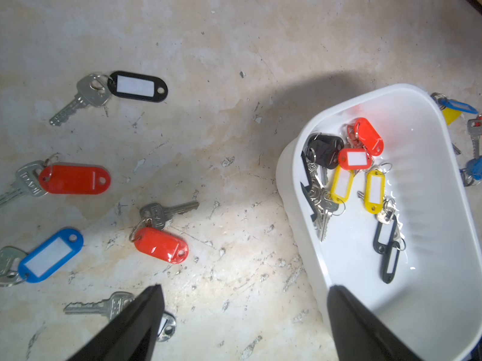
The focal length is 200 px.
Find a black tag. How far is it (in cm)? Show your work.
Position in the image: (131, 85)
Edges: (136, 99), (139, 74)
Span in the image = √((139 - 136)² + (99 - 74)²) = 25 px
Real span ≈ 2.2 cm
Distance = focal length · real span / span in the image = 200 · 2.2 / 25 = 17.6 cm
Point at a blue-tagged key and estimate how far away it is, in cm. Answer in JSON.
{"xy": [48, 257], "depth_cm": 16.3}
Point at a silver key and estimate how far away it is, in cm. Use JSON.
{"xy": [91, 95], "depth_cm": 17.4}
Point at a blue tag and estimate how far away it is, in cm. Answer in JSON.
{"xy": [448, 103], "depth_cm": 27.4}
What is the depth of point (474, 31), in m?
0.294
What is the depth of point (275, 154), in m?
0.214
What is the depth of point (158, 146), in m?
0.187
